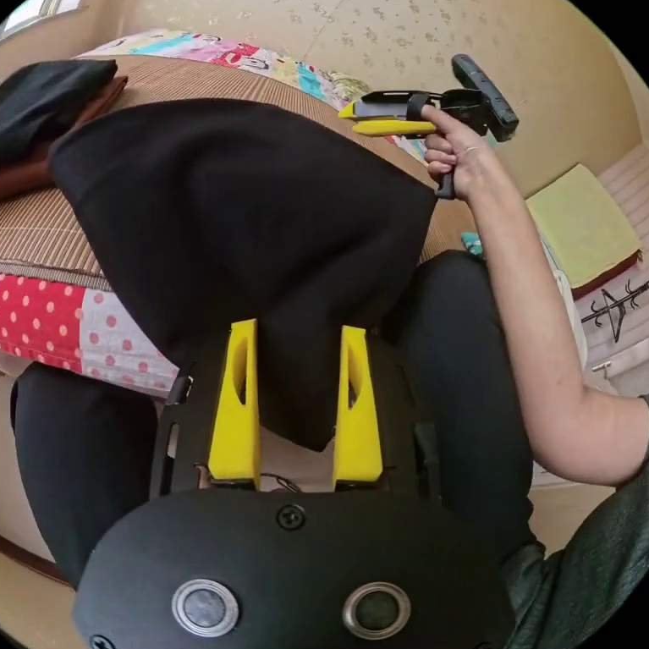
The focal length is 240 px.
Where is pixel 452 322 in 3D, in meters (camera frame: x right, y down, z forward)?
(0.122, -0.002, 0.210)

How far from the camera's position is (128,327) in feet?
0.452

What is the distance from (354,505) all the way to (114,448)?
0.198 meters

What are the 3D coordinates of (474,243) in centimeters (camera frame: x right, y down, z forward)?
(40.7, -21.9, 55.4)

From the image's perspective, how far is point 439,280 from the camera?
23.5cm

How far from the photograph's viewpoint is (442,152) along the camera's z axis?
0.701ft

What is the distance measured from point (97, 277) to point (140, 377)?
0.281 feet

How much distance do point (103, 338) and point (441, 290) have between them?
11.97 inches

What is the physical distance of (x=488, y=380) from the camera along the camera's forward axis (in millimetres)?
171

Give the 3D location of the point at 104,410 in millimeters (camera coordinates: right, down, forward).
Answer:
(-179, 71, 133)

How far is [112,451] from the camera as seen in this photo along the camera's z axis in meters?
0.123

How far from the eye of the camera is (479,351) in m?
0.184

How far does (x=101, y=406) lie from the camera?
0.437ft

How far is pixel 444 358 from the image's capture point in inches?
7.99

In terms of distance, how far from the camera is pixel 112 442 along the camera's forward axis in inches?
5.00
